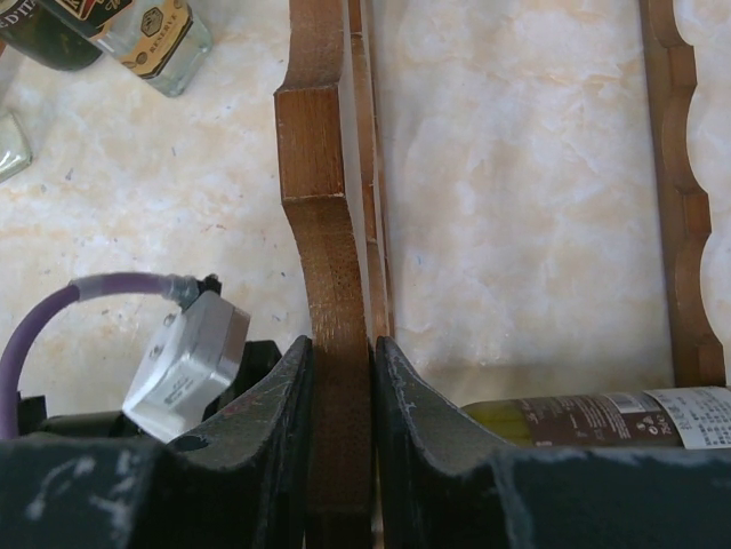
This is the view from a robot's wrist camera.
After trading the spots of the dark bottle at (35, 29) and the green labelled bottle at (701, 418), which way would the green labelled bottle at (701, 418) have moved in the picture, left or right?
Left

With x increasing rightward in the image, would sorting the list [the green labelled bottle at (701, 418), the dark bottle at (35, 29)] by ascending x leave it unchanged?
No

